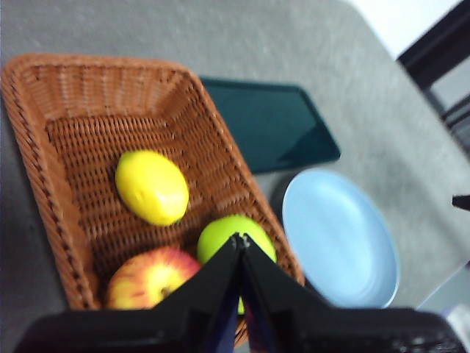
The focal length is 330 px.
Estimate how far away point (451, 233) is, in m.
0.644
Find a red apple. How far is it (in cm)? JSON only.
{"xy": [150, 276], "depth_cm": 23.7}
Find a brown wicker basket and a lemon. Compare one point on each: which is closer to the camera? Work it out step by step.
Brown wicker basket: at (81, 96), depth ≈ 34.1 cm
Lemon: at (152, 186), depth ≈ 28.9 cm
Compare the depths: 28.9 < 34.1
Closer to the camera: lemon
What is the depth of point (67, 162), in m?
0.318
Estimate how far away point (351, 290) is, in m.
0.438
